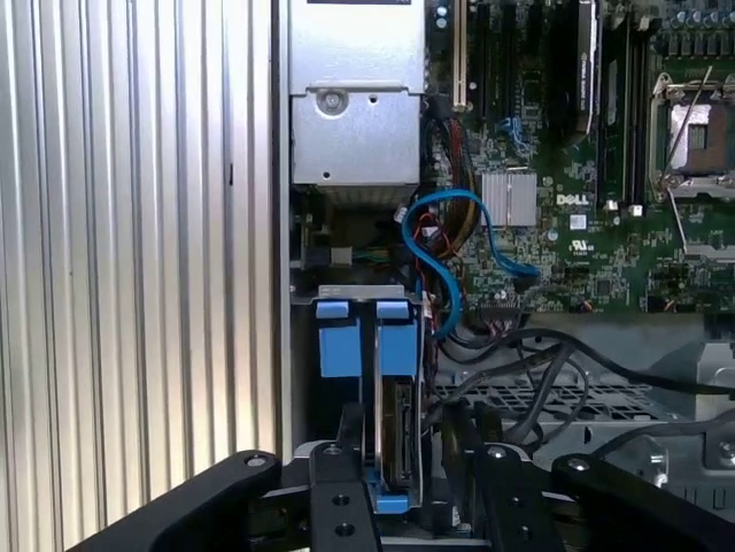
**Find the depth of the disk @ [396, 424].
A: 24.4 cm B: 14.4 cm C: 41.4 cm**
A

**From this vantage point, how far off is the spot at pixel [286, 186]?
A: 12.0 cm B: 21.8 cm**
B

**Between the disk @ [396, 424] and the spot at pixel [49, 130], how far is it?
A: 53.8 cm B: 37.1 cm C: 25.6 cm**
B

**the depth at the spot at pixel [665, 286]?
A: 20.3 cm B: 37.3 cm C: 11.1 cm D: 68.6 cm**
B

**Depth to the spot at pixel [698, 239], please.
A: 58.6 cm B: 37.2 cm**
B

**Camera distance of the spot at pixel [49, 130]?
A: 175.4 cm B: 379.2 cm C: 81.2 cm D: 37.6 cm**
D

